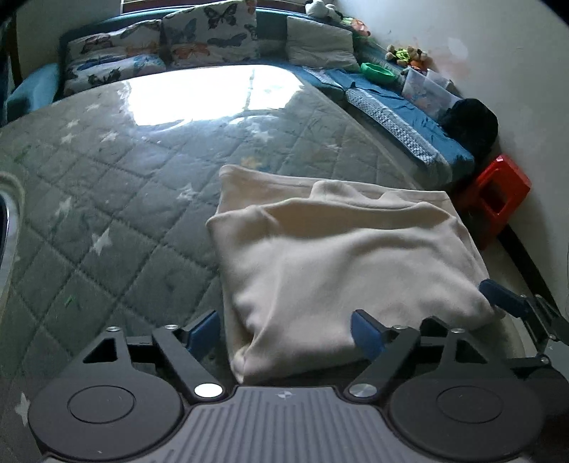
**From where this photo was taken, how far away is point (x=441, y=91)?**
Roughly 129.0 centimetres.

**Please tell me the depth of point (x=308, y=281) as seen from the camera.**
Roughly 16.7 centimetres.

**From the camera, how far is point (x=260, y=44)?**
Roughly 145.2 centimetres.

**Depth estimate for point (x=212, y=82), please.**
Roughly 37.6 centimetres.

**What's the z-distance of point (x=174, y=126) from the camera?**
Roughly 28.2 centimetres.

**Estimate the camera's range to point (x=438, y=133).**
Roughly 129.5 centimetres.

**Given 9.7 centimetres, is point (x=477, y=264) nearer the camera than that?**
No.

